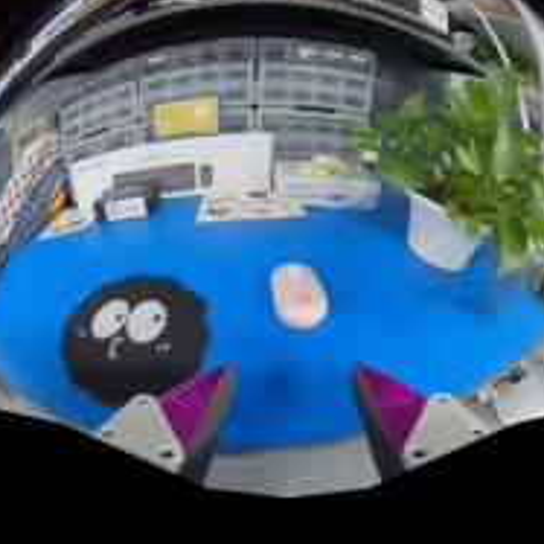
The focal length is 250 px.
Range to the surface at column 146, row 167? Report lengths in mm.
About 500 mm from the camera.
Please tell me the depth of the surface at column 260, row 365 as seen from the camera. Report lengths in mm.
It's roughly 239 mm from the lens.
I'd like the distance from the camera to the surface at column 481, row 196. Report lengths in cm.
Estimated at 24.2 cm.
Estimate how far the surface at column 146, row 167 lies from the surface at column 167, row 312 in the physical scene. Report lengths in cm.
approx 39.6 cm
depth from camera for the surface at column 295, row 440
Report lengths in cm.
That's 17.7 cm.
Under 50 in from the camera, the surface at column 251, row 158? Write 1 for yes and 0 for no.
1
